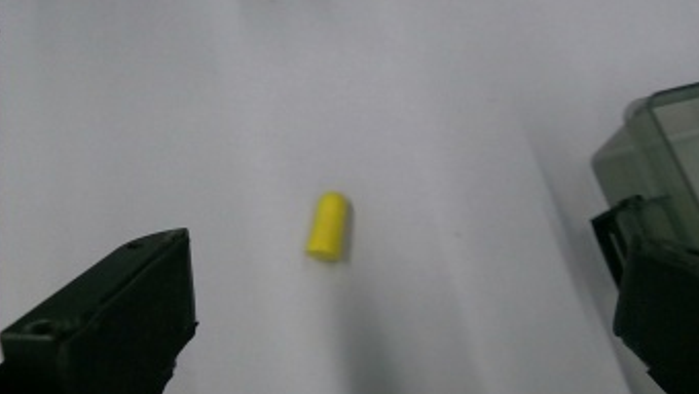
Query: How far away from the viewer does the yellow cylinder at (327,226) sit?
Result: 15.7 centimetres.
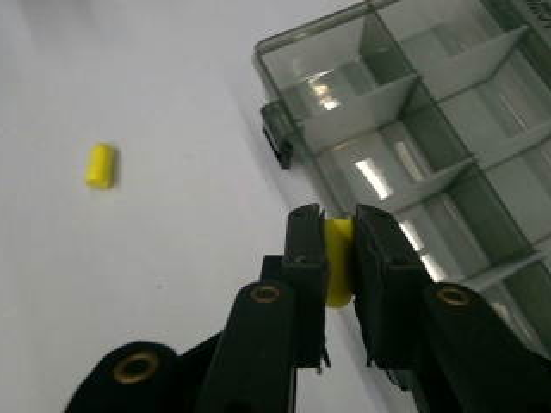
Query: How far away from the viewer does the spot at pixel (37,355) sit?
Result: 19.4 centimetres.
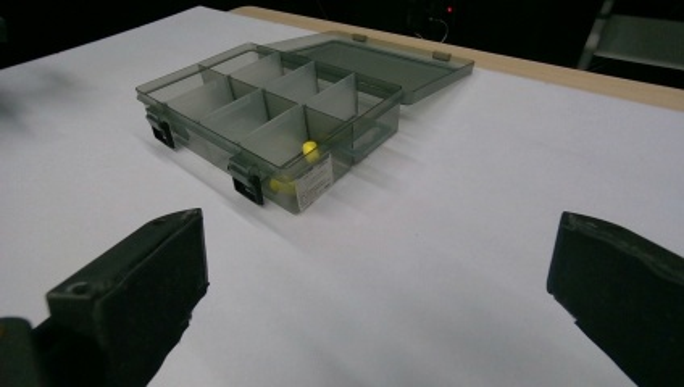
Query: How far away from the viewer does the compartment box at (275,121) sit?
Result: 25.0 centimetres.
